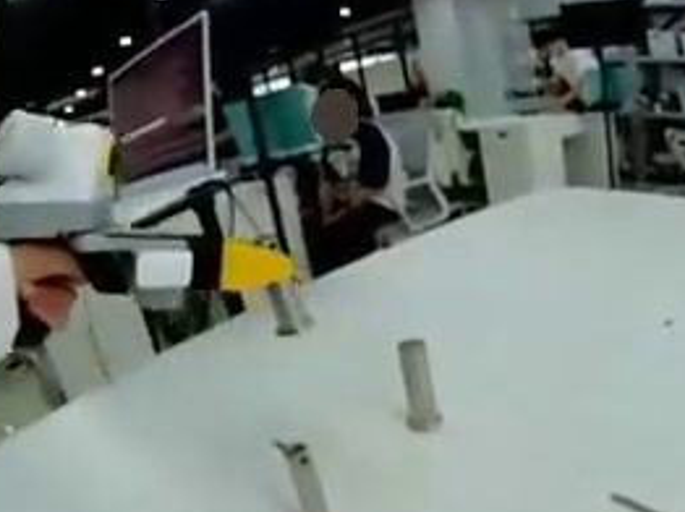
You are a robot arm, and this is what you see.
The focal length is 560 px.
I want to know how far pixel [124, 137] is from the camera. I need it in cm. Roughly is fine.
93
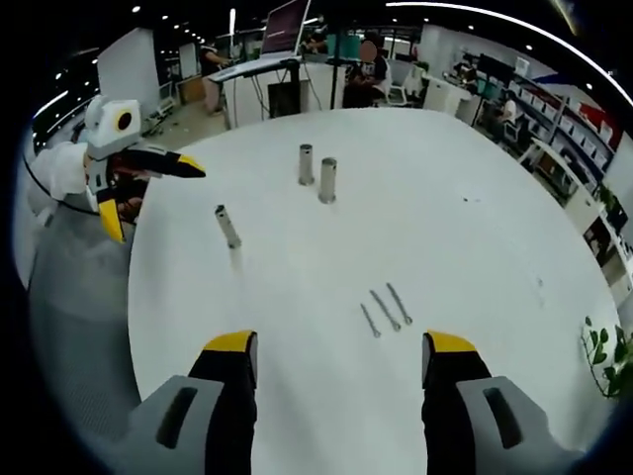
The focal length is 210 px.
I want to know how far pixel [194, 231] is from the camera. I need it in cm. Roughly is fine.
26
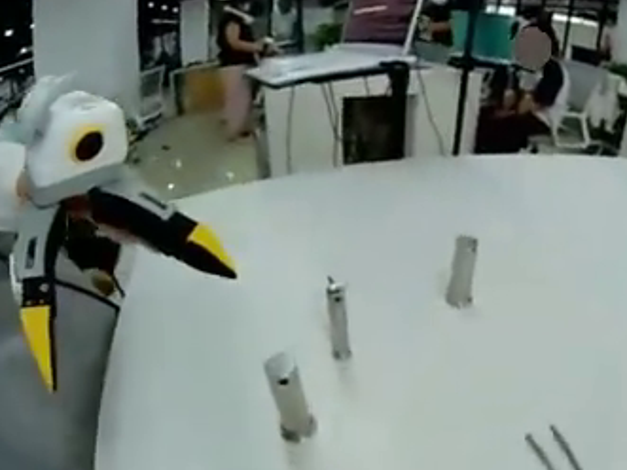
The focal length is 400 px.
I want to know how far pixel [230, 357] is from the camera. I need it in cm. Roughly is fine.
32
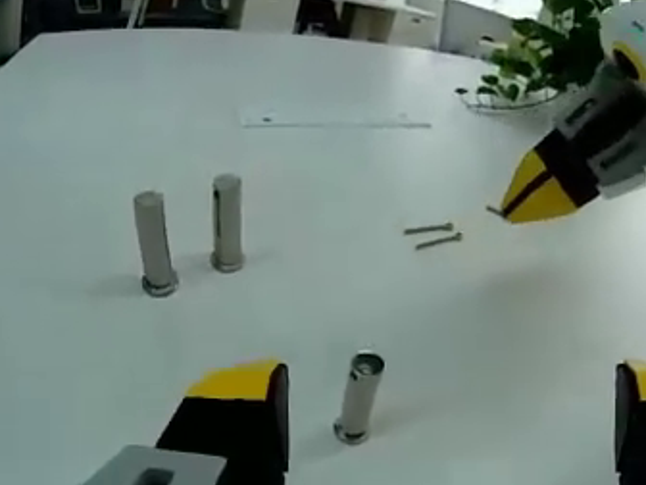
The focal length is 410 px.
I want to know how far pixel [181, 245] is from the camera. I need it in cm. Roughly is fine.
30
